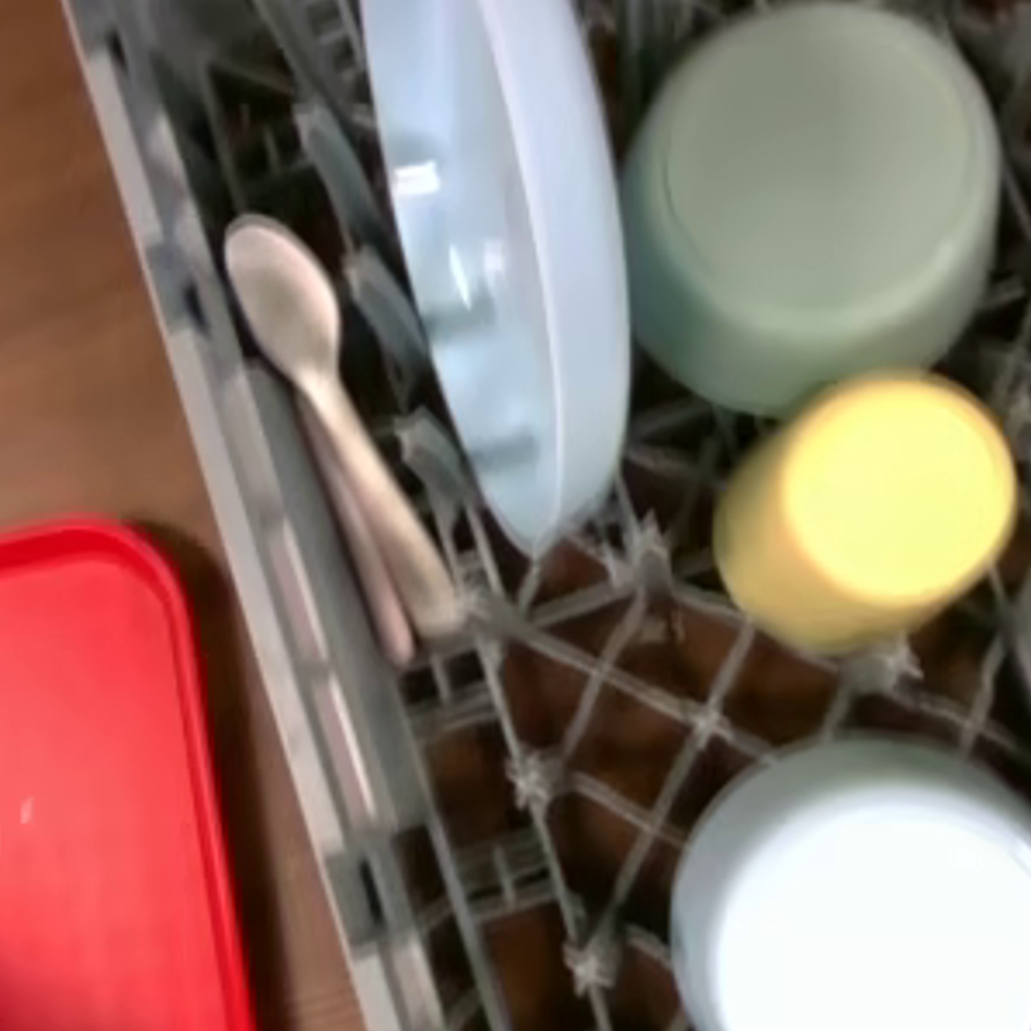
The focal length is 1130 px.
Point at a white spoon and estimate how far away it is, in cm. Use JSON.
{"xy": [285, 292], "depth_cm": 37.7}
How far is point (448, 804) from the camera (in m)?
0.404
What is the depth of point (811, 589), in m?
0.292
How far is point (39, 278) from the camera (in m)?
0.458
